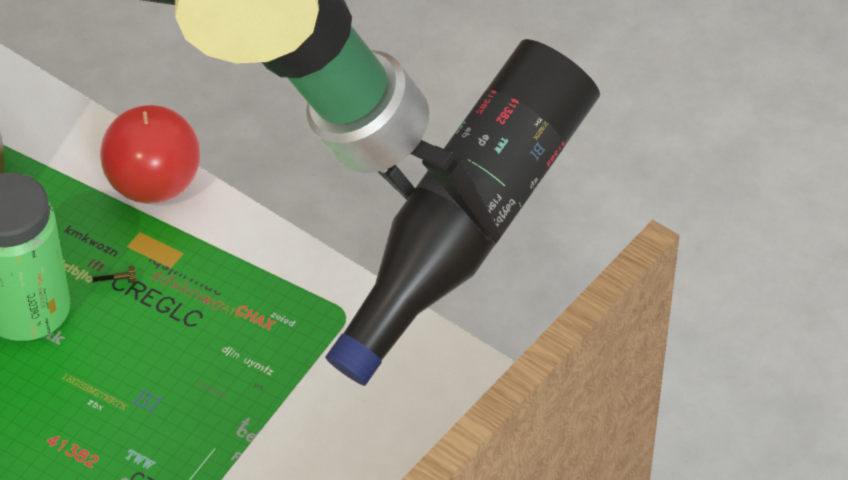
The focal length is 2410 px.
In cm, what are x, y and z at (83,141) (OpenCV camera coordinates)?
(-25.0, -7.2, 177.0)

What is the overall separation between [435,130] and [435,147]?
1247mm

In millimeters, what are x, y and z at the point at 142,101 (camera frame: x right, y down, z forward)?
(-308, -152, 2641)

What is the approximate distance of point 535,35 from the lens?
8.876ft

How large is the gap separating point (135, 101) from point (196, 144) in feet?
3.114

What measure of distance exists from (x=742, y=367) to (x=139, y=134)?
90.6cm

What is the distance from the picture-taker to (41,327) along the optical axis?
64.45 inches

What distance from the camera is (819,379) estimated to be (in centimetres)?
239.3

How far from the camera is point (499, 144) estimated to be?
144.9cm

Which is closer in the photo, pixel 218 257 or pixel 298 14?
pixel 298 14

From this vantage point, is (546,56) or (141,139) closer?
(546,56)

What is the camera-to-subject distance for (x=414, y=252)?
143.8cm

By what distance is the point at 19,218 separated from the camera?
157.0 cm

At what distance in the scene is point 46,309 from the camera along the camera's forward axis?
162.8cm

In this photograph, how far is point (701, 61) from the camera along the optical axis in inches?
105.45

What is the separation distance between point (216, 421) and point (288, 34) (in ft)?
1.402

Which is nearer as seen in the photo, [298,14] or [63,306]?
[298,14]
